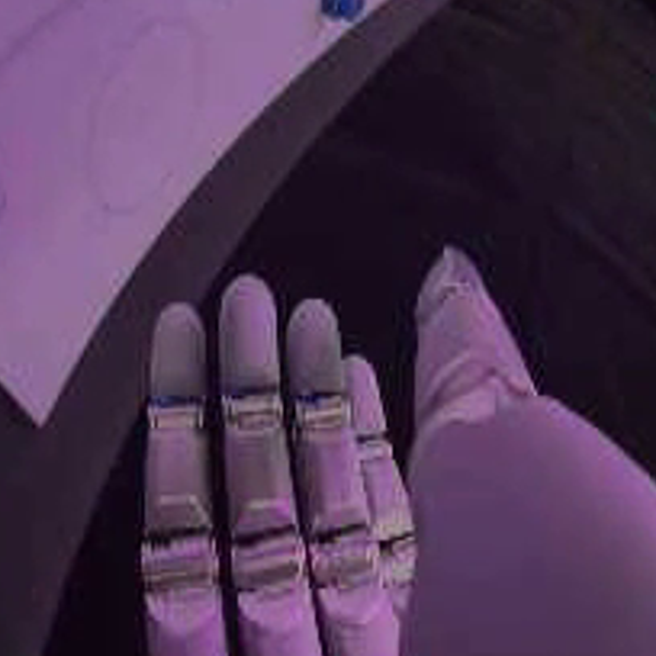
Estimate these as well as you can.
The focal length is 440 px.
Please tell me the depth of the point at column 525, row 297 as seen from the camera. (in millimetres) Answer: ~851 millimetres
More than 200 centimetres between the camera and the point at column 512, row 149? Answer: Nope
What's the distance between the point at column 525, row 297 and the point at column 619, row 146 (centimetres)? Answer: ~70 centimetres
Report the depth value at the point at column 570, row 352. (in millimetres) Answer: ~819 millimetres
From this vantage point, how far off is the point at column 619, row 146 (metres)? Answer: ~1.14 metres
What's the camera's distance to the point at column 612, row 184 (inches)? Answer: ~42 inches
